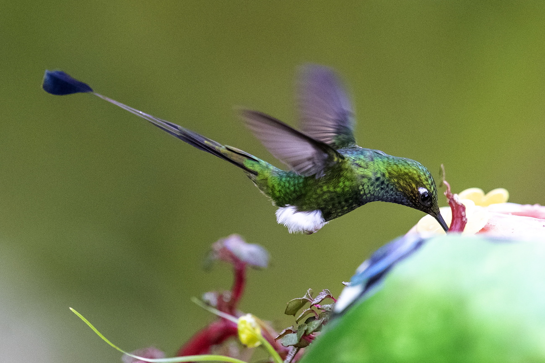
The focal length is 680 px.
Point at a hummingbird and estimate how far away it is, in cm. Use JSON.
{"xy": [307, 154], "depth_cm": 18.4}
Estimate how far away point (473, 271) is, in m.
0.103
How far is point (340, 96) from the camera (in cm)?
21.1
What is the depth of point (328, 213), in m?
0.193
